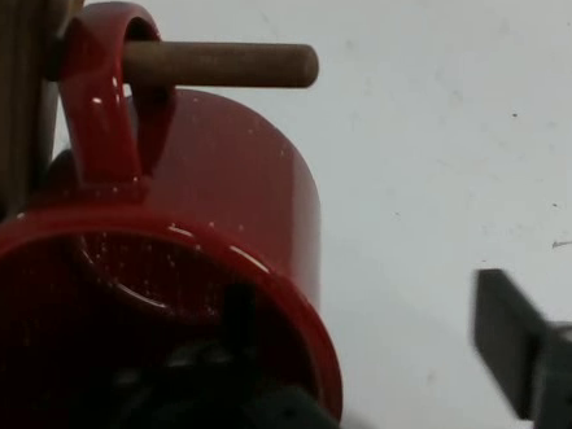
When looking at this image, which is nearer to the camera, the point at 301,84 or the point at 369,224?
the point at 301,84

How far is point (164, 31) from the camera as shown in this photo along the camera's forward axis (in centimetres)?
51.8

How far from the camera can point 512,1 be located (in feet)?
2.112

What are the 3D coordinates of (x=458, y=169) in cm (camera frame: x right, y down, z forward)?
(11.9, -3.2, 55.6)

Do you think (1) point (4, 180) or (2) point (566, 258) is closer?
(1) point (4, 180)

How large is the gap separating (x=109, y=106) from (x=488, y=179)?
0.431 metres

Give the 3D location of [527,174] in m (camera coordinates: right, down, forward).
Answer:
(0.171, -0.029, 0.575)

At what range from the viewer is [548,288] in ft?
1.776

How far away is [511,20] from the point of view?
2.081ft

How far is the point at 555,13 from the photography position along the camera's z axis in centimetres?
65.5

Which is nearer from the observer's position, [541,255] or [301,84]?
[301,84]

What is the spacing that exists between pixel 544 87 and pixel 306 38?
192 millimetres

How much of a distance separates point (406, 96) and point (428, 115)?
2.1cm

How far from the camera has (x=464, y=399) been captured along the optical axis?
1.595 ft

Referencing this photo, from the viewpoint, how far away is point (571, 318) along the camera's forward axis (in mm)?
537

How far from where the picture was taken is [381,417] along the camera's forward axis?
18.24 inches

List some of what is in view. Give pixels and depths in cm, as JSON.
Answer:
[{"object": "wooden peg", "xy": [223, 65], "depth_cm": 16.9}]
